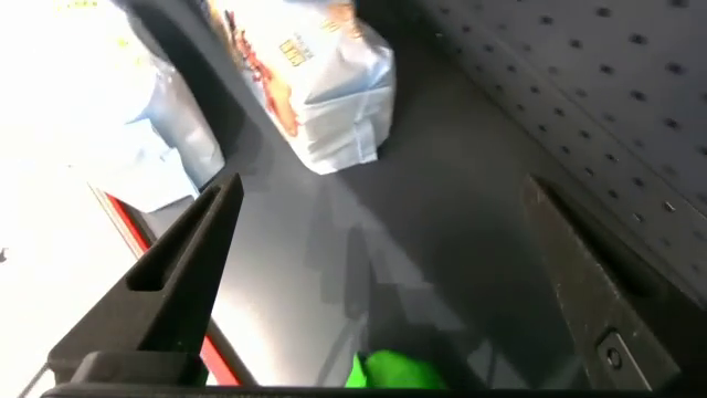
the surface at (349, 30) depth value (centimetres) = 20
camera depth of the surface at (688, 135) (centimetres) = 22
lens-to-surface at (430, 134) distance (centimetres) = 31
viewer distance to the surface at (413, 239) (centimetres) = 28
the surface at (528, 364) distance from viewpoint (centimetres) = 25
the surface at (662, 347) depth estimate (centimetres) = 7
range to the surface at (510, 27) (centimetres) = 27
